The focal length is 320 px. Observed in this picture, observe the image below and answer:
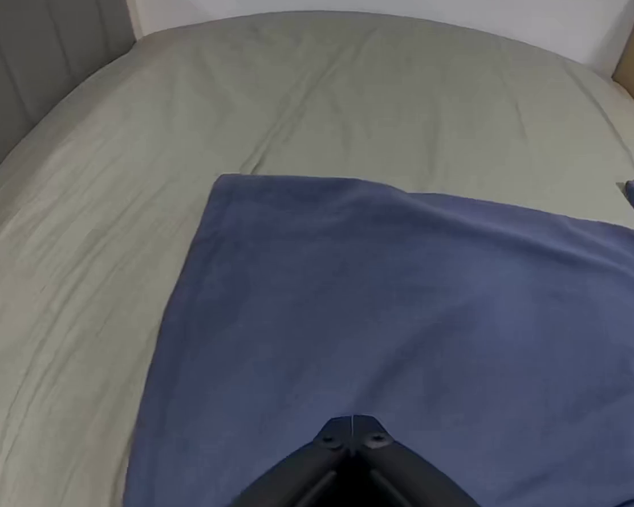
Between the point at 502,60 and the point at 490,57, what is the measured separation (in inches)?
1.23

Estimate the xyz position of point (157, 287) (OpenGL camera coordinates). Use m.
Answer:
(-0.116, -0.022, -0.218)

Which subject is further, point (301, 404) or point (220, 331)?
point (220, 331)

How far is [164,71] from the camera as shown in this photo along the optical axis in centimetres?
49.9

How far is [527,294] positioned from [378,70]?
391 mm

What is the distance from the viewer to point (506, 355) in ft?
0.57

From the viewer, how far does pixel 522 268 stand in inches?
8.46

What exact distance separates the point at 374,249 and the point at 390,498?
7.10 inches

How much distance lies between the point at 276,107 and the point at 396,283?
26.8 cm

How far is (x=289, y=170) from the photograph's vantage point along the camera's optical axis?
0.29 m

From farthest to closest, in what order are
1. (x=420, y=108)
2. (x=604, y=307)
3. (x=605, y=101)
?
1. (x=605, y=101)
2. (x=420, y=108)
3. (x=604, y=307)

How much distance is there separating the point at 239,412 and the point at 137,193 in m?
0.23

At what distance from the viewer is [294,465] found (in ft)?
0.24

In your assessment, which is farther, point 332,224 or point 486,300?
point 332,224

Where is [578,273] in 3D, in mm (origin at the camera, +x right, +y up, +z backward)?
(215, -12, -209)

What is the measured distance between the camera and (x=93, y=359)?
7.27 inches

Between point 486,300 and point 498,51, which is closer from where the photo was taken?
point 486,300

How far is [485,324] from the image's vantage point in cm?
18.9

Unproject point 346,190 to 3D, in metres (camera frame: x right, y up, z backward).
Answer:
(0.024, 0.053, -0.267)

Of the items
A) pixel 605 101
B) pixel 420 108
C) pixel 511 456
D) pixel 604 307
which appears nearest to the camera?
pixel 511 456

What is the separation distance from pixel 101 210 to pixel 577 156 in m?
0.55

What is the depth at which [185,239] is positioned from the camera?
0.799ft

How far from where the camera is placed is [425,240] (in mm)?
233
